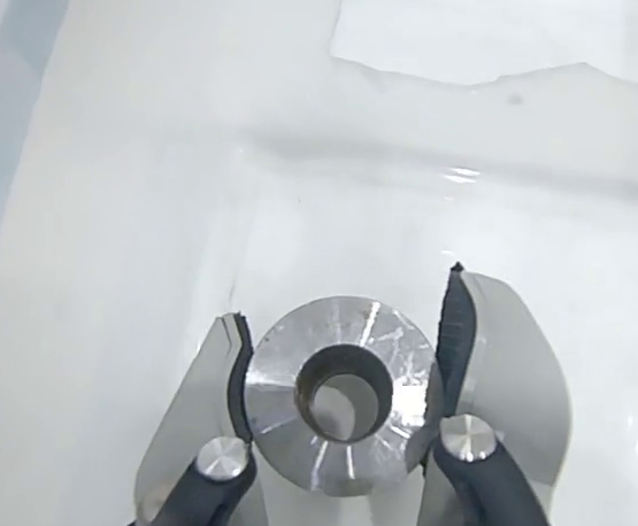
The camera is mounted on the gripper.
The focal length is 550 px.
As far as I can tell, the spot at pixel (316, 20) is 0.128 m from the camera.
The real-world distance between the spot at pixel (431, 114) and the spot at pixel (609, 371) is approximately 0.089 m.
The z-distance from the camera to the spot at pixel (337, 51) is 0.136 m.
The depth of the spot at pixel (263, 384) is 0.105 m.
From where the picture was taken, the spot at pixel (156, 17) is about 0.124 m away.
Measured point to point, the spot at pixel (263, 384) and the spot at pixel (316, 20) are 0.081 m apart.
Straight-line distance, the spot at pixel (199, 516) to the spot at pixel (337, 51): 0.107 m.
When the spot at pixel (609, 371) and the spot at pixel (199, 516) are compared by camera distance, the farther is the spot at pixel (609, 371).
